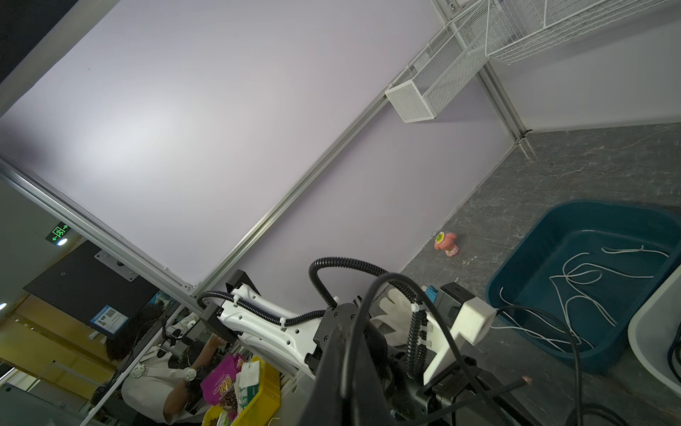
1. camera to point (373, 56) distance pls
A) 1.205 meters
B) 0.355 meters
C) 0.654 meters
C
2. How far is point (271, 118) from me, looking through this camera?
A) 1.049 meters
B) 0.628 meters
B
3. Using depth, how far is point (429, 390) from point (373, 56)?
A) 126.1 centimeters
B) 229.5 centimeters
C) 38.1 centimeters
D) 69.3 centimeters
D
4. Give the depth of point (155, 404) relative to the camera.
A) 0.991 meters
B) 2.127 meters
A
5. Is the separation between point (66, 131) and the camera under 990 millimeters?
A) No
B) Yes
B
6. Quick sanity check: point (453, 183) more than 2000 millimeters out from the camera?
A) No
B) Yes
A
